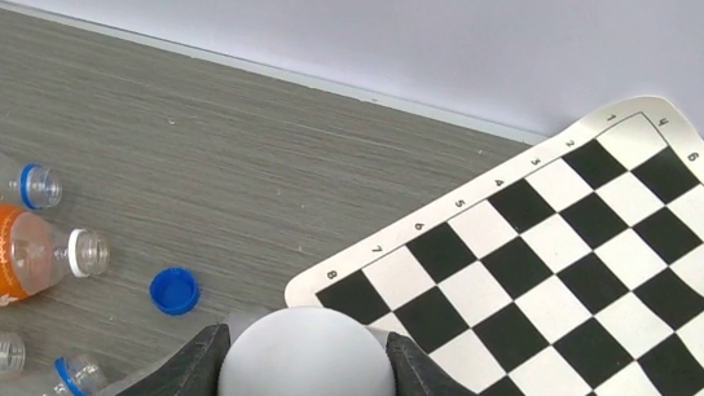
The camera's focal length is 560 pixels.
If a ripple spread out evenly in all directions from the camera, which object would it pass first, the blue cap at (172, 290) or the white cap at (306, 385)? the white cap
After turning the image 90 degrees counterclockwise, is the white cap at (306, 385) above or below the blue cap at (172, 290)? above
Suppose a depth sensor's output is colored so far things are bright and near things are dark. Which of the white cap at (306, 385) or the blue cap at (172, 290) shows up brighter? the blue cap
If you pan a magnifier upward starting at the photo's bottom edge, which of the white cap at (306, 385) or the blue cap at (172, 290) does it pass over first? the white cap
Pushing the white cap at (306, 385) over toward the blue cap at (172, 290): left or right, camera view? left
